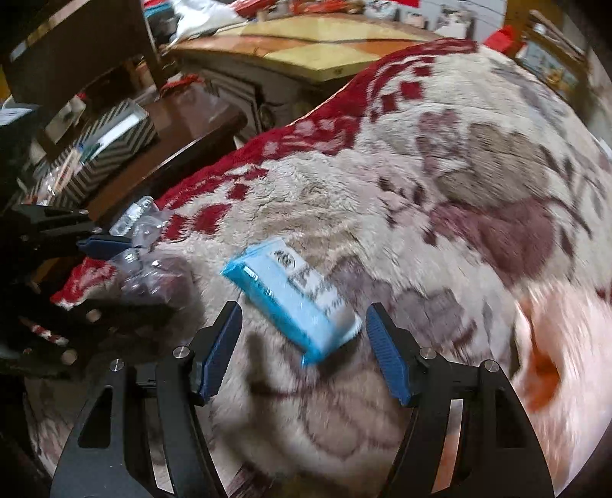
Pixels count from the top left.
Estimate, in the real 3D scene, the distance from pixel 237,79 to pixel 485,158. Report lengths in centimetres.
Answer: 67 centimetres
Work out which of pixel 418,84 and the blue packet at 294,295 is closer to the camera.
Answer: the blue packet at 294,295
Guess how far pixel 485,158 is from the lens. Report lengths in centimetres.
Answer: 14 centimetres
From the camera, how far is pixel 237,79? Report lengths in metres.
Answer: 0.53 metres
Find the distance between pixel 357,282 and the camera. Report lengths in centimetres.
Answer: 14 centimetres
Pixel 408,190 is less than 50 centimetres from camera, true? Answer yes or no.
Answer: yes
